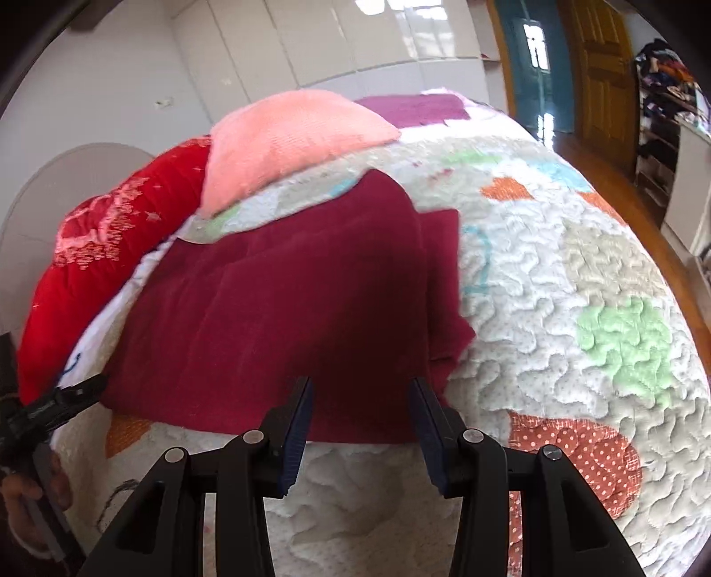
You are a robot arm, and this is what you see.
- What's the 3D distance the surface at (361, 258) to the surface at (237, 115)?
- Approximately 589 millimetres.
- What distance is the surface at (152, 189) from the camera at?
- Approximately 462 millimetres.
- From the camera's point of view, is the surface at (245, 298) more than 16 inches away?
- No.
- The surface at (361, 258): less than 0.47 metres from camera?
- Yes.
